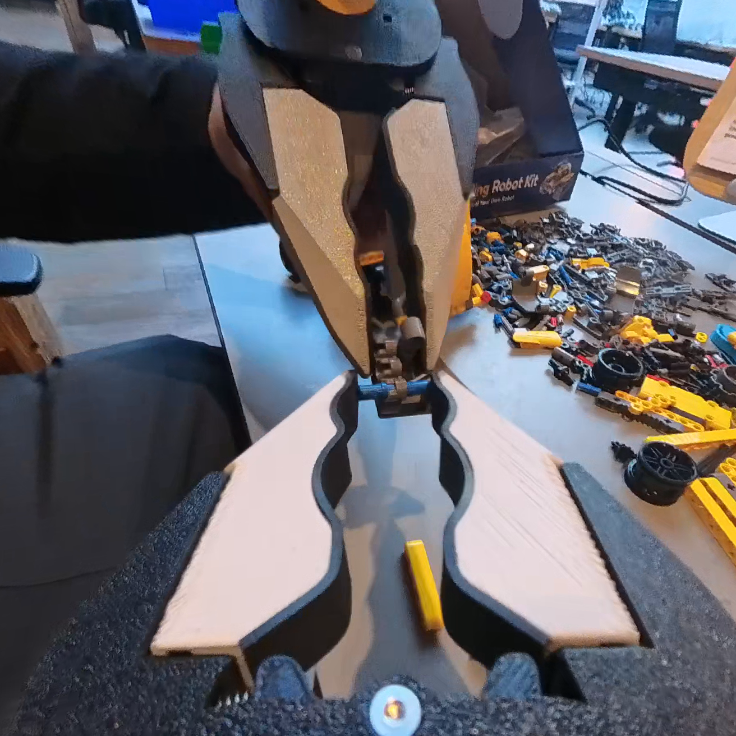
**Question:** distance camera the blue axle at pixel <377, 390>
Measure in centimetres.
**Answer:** 14.8 centimetres

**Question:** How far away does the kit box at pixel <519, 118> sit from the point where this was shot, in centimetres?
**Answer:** 50.9 centimetres

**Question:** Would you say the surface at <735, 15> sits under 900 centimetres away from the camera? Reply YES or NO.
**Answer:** YES

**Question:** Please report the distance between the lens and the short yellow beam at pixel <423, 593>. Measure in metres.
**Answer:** 0.175 metres

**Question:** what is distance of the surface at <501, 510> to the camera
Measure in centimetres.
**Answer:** 8.0 centimetres

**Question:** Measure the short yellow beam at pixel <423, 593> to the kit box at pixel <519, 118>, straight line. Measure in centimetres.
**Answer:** 50.7 centimetres

